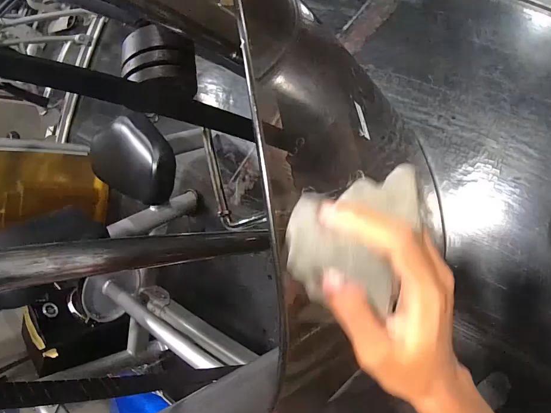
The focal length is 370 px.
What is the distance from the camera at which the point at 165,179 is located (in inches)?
39.02

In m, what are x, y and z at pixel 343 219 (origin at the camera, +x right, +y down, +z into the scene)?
(0.033, 0.006, 0.178)

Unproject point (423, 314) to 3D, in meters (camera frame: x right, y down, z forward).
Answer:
(0.081, 0.058, 0.182)

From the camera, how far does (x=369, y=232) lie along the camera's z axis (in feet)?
0.570

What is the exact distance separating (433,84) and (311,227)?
3.148 ft

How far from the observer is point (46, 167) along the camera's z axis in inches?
71.90

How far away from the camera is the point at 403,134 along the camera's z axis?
0.989m

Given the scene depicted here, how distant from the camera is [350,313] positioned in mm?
186

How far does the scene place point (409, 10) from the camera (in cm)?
98.8

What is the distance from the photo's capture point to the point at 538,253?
773 mm

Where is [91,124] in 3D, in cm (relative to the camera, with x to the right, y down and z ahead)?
(-106.2, -50.4, 188.7)

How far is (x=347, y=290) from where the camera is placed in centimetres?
18.6

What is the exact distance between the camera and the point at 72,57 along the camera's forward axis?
1.911 m
